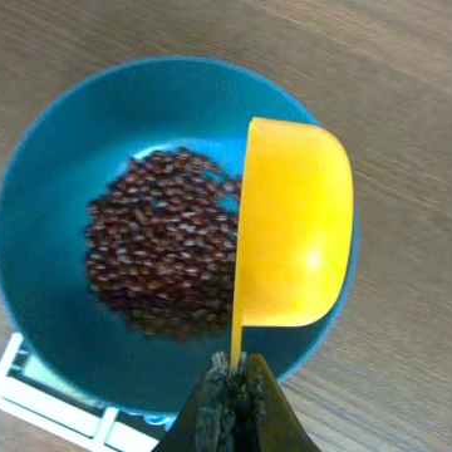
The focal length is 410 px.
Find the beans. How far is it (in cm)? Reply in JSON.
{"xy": [160, 256], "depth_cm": 24.3}
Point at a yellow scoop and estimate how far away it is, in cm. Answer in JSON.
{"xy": [295, 219], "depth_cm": 9.6}
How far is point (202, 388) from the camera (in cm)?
7.4
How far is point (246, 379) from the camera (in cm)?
8.1
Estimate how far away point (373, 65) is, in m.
0.321
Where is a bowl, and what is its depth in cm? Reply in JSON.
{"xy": [34, 214], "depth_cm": 20.8}
